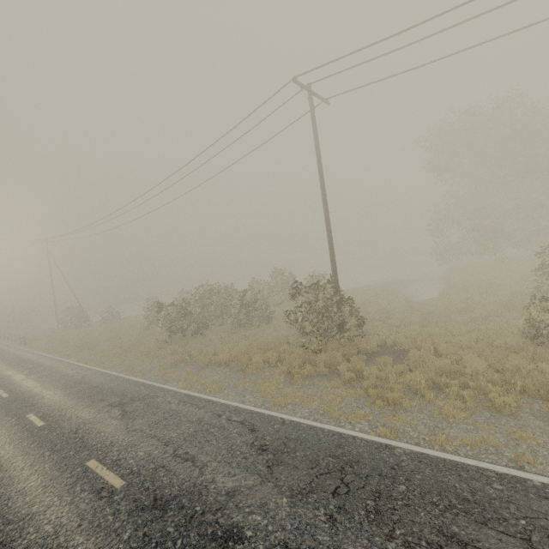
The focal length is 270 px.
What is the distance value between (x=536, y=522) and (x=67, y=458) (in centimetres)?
999

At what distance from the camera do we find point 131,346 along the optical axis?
19.2 m

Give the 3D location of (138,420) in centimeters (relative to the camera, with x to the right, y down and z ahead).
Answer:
(-432, 465, 873)

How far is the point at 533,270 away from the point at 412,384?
11.9 m

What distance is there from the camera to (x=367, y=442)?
20.5 feet

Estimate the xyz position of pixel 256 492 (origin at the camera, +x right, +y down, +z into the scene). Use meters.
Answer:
(-0.35, 4.17, 5.25)

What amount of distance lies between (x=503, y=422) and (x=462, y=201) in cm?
3022

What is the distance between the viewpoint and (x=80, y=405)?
10625mm

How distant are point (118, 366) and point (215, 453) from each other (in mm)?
11906

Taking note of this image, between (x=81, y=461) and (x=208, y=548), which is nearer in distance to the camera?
(x=208, y=548)

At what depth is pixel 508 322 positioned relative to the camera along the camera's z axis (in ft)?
38.9

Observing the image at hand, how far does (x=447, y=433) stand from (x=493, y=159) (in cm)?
2748

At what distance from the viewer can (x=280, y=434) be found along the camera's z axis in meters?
6.96

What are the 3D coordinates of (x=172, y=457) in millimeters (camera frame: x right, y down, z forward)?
(-2466, 4444, 6660)

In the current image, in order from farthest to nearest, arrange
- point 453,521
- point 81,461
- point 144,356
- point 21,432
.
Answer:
point 144,356 → point 21,432 → point 81,461 → point 453,521

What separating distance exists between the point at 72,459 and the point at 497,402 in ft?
35.8

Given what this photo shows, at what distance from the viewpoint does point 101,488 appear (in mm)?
6012

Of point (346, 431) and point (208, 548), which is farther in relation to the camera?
point (346, 431)

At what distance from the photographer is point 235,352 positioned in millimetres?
14055

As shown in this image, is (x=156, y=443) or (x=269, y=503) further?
(x=156, y=443)

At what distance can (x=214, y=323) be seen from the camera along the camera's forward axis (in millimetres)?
21484

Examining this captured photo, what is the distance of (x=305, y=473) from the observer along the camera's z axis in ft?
18.2

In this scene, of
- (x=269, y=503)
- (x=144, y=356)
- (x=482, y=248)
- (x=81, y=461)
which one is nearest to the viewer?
(x=269, y=503)
